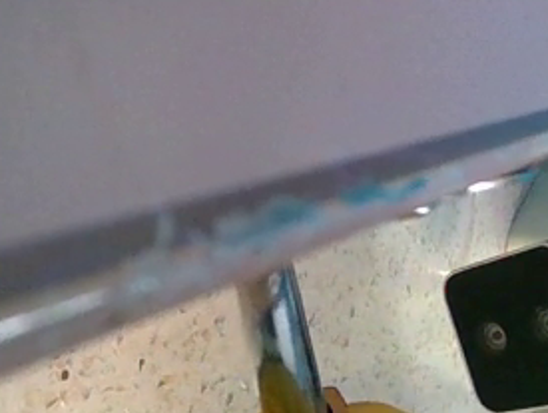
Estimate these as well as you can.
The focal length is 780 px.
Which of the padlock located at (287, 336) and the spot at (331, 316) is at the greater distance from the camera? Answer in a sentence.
The spot at (331, 316) is further.

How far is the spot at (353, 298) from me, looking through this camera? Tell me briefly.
Close to 263mm.

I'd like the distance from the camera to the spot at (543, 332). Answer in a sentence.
The spot at (543, 332) sits about 200mm away.

